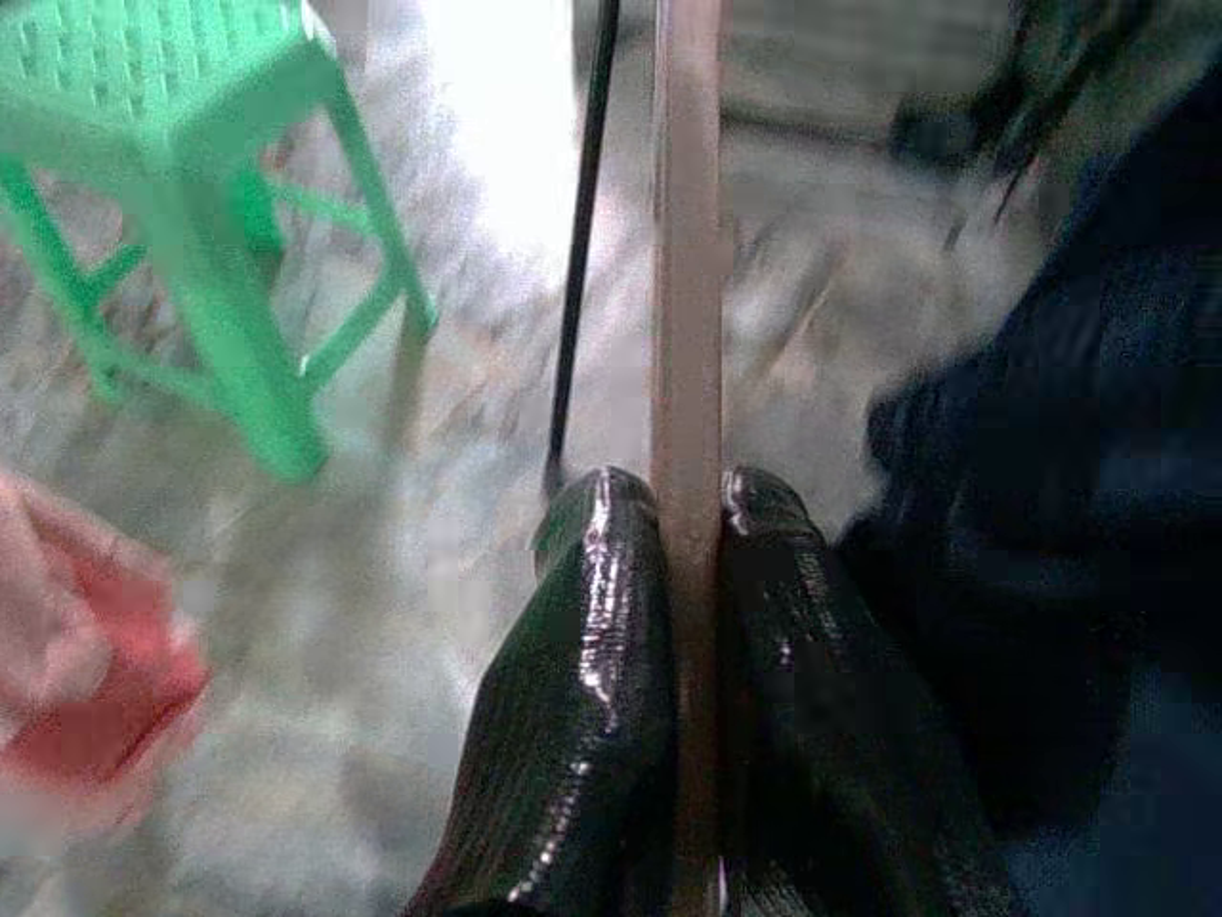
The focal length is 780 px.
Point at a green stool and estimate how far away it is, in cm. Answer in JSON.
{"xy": [149, 104], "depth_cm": 58.5}
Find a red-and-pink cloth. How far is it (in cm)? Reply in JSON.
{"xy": [104, 682], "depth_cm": 32.5}
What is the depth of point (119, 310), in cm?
96.1
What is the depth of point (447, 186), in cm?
112.7
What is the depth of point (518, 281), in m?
1.035
